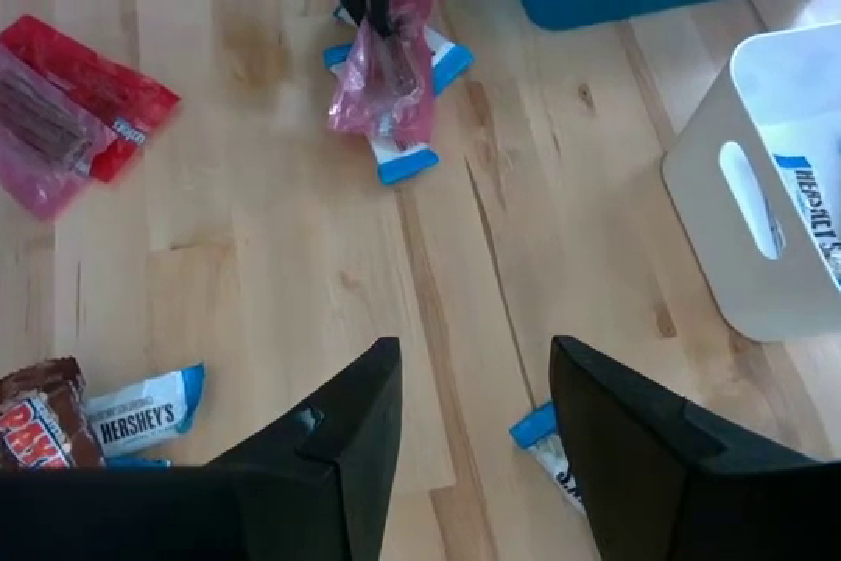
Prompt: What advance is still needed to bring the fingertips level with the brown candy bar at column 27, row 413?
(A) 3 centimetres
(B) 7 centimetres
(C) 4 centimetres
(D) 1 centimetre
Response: B

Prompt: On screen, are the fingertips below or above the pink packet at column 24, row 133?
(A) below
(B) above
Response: A

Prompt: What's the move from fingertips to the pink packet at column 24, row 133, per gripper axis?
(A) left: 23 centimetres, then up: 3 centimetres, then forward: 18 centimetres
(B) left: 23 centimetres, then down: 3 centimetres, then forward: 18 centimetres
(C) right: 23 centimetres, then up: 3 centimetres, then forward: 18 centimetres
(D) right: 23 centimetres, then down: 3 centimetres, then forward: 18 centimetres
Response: A

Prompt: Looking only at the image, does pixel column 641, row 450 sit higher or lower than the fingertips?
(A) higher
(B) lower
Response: B

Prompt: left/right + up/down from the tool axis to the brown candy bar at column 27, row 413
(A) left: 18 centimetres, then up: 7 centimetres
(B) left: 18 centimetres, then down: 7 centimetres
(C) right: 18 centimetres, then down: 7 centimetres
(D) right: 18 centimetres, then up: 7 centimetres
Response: B

